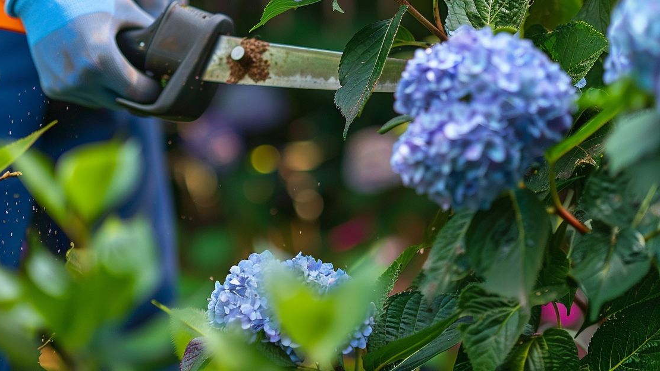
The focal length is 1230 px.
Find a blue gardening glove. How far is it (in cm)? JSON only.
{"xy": [79, 35], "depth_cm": 114.2}
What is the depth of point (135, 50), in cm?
115.5
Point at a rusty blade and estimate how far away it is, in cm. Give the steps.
Pixel: (286, 66)
Edges: (209, 60), (400, 75)
Apparent span = sqrt((400 - 209)^2 + (75 - 60)^2) = 192 px
True span ≈ 16.3 cm
Distance from the camera = focal length * true span / apparent span = 1230 * 16.3 / 192 = 104.4 cm
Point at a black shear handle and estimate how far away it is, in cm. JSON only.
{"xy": [170, 53], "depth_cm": 111.1}
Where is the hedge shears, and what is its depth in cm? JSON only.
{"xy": [199, 59], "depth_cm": 108.8}
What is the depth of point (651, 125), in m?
0.593
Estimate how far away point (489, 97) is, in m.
0.626
